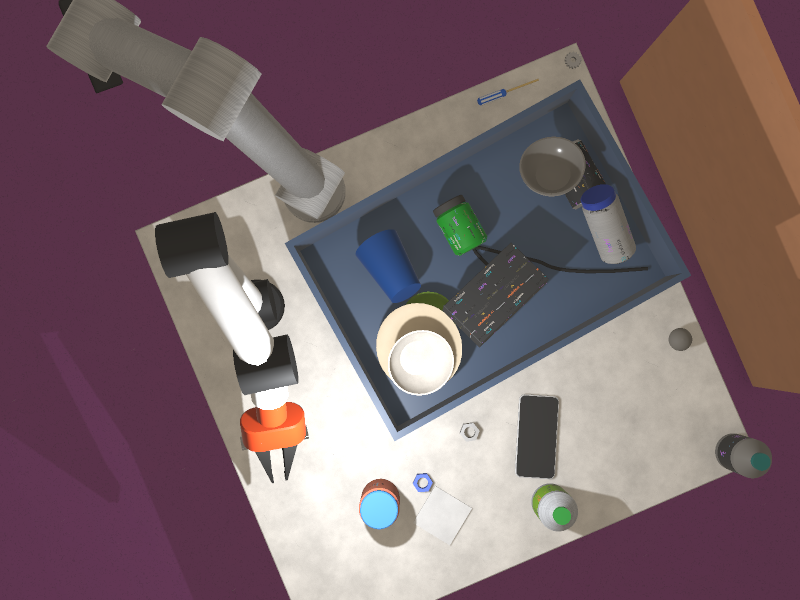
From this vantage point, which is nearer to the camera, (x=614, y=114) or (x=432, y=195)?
(x=432, y=195)

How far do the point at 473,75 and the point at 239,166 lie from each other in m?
0.667

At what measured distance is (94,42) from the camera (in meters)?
1.397

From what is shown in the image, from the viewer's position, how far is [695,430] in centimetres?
197.0

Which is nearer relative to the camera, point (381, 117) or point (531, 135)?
point (531, 135)

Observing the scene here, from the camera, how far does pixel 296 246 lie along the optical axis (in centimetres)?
189.0

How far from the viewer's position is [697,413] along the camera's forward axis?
1971mm

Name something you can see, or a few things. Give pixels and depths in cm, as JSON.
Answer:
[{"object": "jar", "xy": [379, 504], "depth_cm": 182.6}, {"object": "screwdriver", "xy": [499, 94], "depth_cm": 197.4}]

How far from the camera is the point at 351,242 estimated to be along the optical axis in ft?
6.493

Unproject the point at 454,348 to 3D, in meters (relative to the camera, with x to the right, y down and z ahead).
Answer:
(0.099, 0.088, 1.907)

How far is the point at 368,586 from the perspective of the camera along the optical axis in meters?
1.962

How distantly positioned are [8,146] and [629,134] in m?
1.648

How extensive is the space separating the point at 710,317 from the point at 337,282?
4.046 feet

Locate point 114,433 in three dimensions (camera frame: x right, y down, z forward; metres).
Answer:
(-0.751, 0.351, 2.769)

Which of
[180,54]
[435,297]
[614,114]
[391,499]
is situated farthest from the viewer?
[614,114]

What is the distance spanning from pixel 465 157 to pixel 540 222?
0.187 metres

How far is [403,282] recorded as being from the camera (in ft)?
6.150

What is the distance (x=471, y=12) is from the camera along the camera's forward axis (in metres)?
2.801
